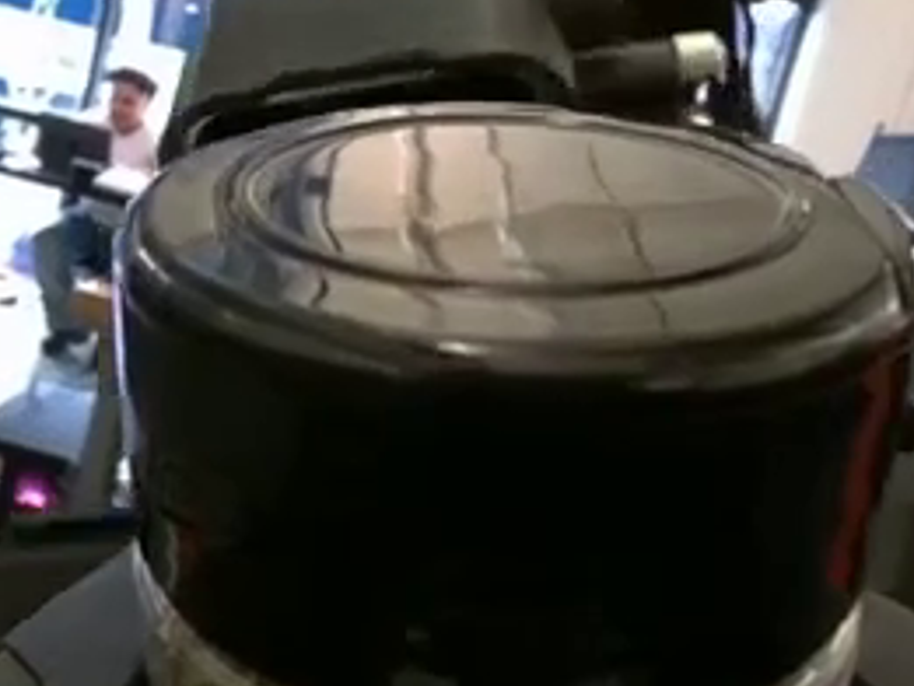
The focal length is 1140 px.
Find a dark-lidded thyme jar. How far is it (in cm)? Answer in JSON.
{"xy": [513, 330], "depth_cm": 5.5}
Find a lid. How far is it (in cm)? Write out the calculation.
Location: (537, 243)
Opposite edges: (138, 223), (912, 258)
Size in the image = √((912 − 138)² + (258 − 223)²) = 775 px
Real size ≈ 4.3 cm
Distance = focal length × real size / size in the image = 1140 × 4.3 / 775 = 6.3 cm
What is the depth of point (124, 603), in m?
0.08
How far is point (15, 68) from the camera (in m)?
4.09
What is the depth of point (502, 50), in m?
0.14
